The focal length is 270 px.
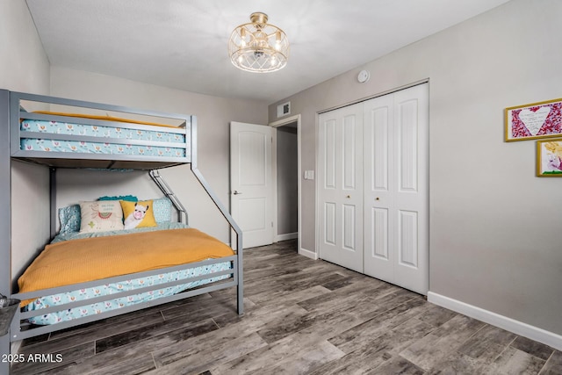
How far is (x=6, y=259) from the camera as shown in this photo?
1.44 m

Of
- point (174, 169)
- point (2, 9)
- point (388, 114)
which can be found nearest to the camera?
point (2, 9)

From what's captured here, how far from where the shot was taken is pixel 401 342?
1878mm

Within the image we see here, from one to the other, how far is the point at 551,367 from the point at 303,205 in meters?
2.86

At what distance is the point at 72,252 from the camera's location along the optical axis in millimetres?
2062

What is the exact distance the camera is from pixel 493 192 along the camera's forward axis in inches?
83.0

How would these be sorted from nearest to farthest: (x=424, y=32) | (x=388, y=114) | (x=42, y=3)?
(x=42, y=3)
(x=424, y=32)
(x=388, y=114)

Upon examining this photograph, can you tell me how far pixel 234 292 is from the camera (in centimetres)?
277

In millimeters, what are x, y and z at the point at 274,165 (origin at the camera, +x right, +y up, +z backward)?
(-114, 378, -4730)

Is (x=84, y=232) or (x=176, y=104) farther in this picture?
(x=176, y=104)

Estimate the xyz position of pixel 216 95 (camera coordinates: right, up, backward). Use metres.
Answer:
(-1.00, 1.43, -4.24)

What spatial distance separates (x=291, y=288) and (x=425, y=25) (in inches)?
107

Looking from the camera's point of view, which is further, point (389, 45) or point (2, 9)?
point (389, 45)

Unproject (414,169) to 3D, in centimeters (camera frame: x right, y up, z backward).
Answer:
(131, 18, -268)

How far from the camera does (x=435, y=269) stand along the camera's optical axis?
2.51 meters

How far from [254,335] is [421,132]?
2.30 metres

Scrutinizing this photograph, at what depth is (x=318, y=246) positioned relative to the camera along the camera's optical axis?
386 cm

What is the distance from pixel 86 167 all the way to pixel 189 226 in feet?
4.48

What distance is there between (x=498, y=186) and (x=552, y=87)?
2.38 ft

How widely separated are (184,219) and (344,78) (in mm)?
2766

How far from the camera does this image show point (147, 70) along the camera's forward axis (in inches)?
130

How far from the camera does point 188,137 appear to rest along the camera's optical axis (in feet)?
6.95

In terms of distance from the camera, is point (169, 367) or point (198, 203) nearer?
point (169, 367)
